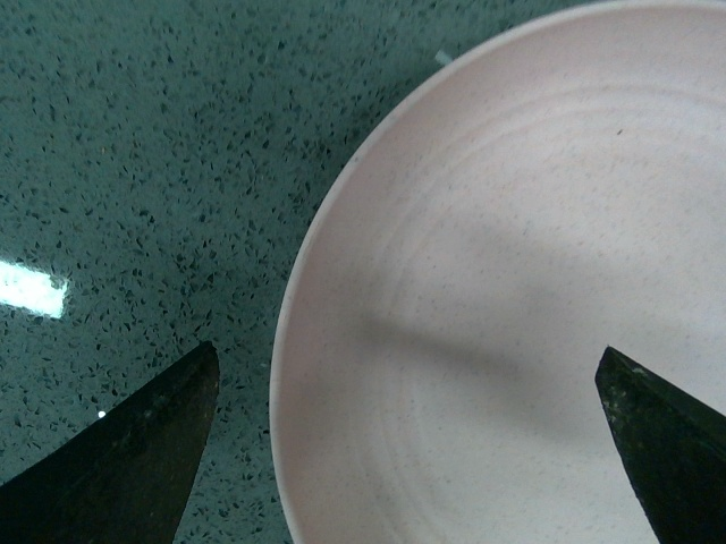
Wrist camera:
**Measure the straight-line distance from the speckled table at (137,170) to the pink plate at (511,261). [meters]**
Roughly 0.122 m.

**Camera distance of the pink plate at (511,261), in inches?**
Estimated at 5.7 in.

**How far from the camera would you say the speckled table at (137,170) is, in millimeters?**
Its depth is about 143 mm.

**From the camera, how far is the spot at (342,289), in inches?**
I'd say 5.3 in.

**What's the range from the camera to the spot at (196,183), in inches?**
5.7 in.

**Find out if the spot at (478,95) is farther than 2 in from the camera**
yes

